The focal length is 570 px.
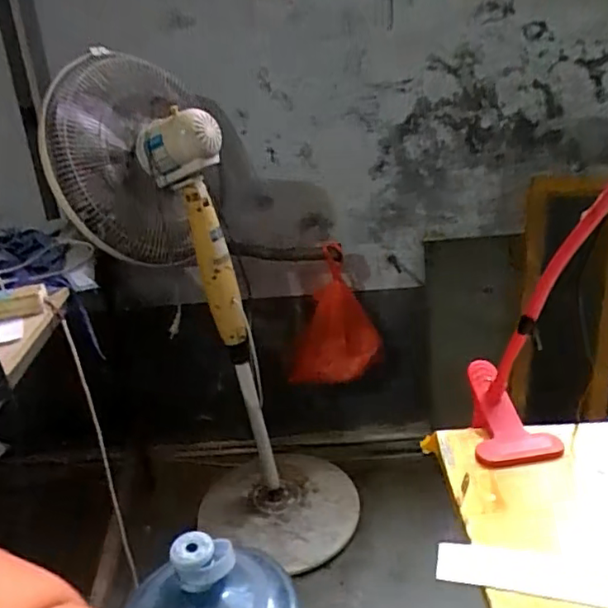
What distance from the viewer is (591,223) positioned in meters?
0.367

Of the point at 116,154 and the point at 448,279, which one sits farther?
the point at 448,279

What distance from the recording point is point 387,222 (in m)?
1.473

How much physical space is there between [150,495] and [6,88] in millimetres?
1105

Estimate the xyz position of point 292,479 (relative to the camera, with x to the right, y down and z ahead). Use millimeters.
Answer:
(-28, 441, 1439)

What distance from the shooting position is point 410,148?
135.9 centimetres

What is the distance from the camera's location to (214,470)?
1.635 metres

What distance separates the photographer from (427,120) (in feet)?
4.353

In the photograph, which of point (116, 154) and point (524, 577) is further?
point (116, 154)

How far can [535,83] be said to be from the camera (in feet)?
4.142

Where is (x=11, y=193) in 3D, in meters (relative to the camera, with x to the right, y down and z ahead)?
(-0.695, -0.262, 1.359)

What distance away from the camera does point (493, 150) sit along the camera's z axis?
132.2 centimetres

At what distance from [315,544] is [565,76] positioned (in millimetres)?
1178

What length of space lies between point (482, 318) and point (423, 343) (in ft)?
0.559

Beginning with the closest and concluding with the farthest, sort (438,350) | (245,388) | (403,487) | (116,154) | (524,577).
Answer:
(524,577), (116,154), (245,388), (403,487), (438,350)

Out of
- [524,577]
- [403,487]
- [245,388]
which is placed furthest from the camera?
[403,487]

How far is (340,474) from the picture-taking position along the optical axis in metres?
1.480

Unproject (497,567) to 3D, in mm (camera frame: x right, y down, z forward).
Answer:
(129, 175, 381)

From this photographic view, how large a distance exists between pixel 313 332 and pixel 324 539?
52.0cm

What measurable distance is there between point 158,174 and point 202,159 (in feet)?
0.374

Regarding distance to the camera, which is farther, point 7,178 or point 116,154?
point 7,178

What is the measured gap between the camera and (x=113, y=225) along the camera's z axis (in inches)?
42.66

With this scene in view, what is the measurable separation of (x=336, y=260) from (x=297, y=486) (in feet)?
1.843
